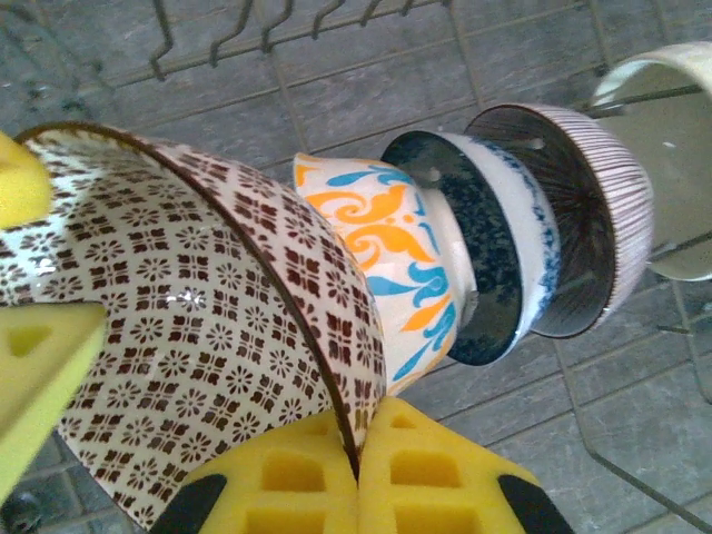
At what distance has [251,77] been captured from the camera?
27.5 centimetres

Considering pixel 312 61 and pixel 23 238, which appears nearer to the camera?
pixel 23 238

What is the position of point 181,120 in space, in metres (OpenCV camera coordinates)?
(-0.111, -0.089, 0.268)

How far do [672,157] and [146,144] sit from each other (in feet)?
0.818

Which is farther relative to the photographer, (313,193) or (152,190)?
(313,193)

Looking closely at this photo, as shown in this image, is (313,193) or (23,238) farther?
(313,193)

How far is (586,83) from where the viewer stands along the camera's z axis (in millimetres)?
307

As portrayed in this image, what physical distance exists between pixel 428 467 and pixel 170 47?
28.9cm

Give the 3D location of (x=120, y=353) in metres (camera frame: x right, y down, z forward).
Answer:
(-0.078, 0.029, 0.141)

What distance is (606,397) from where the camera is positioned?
12.11 inches

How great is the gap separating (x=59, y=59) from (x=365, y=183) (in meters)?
0.225

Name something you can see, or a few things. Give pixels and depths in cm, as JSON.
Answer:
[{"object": "brown-patterned bowl", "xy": [200, 323], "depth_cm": 14.8}]

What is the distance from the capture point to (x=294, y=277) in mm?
72

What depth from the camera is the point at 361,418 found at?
0.244 ft

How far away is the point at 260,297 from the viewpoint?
139 mm

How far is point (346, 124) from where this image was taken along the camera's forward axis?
283mm

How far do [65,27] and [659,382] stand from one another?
46.0 centimetres

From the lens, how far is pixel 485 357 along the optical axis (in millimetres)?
185
